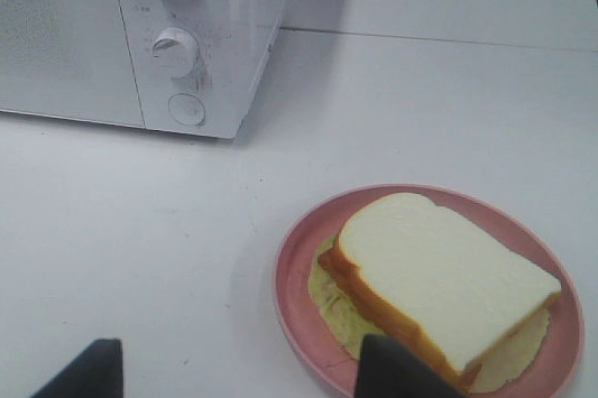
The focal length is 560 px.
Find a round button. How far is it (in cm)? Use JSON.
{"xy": [187, 112], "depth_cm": 52.7}
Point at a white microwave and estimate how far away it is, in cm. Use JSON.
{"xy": [167, 57], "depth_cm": 46.7}
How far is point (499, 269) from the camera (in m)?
0.380
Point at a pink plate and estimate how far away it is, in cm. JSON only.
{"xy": [524, 396], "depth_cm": 35.5}
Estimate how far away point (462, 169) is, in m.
0.527
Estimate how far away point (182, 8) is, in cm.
44.8
